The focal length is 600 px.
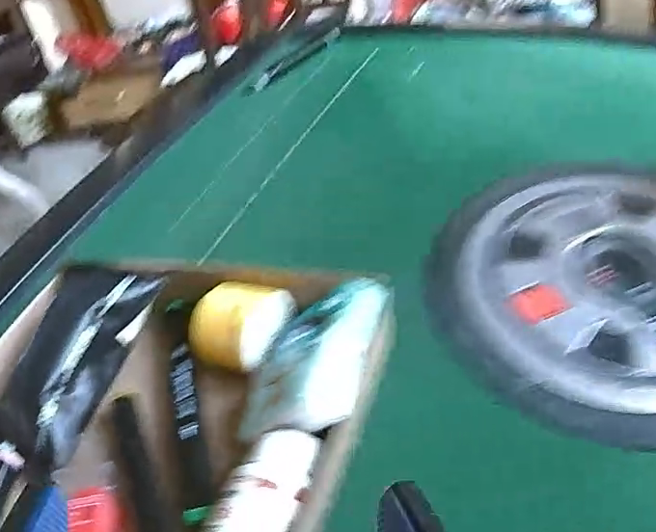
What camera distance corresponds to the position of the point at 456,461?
235mm

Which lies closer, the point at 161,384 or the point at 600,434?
the point at 600,434

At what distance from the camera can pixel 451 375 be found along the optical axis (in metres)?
0.271

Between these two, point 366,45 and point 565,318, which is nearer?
point 565,318

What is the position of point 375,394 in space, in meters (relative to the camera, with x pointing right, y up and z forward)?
(0.023, -0.059, 0.269)

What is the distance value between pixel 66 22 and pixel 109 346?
9.708 ft

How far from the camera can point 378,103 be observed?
520 mm

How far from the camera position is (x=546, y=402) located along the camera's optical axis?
249 millimetres

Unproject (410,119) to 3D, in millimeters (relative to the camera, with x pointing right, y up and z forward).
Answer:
(71, 123, 485)

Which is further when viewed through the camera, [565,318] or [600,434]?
[565,318]

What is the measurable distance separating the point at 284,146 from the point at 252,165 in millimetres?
35

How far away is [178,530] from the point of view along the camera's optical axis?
214 mm

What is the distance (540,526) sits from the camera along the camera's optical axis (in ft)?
0.669

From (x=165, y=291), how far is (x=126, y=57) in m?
2.412

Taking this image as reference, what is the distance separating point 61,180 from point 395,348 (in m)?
2.398

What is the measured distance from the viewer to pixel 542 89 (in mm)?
494

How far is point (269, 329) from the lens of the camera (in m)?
0.277

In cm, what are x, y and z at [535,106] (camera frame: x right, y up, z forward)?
(17.9, 13.6, 47.0)

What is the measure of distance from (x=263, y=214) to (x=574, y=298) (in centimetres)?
21.4

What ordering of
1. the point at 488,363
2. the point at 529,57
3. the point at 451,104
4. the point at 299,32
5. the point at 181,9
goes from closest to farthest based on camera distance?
the point at 488,363
the point at 451,104
the point at 529,57
the point at 299,32
the point at 181,9

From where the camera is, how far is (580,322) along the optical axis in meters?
0.280

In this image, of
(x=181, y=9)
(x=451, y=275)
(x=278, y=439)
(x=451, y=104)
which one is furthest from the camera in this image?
(x=181, y=9)

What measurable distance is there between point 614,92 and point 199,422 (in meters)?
0.451
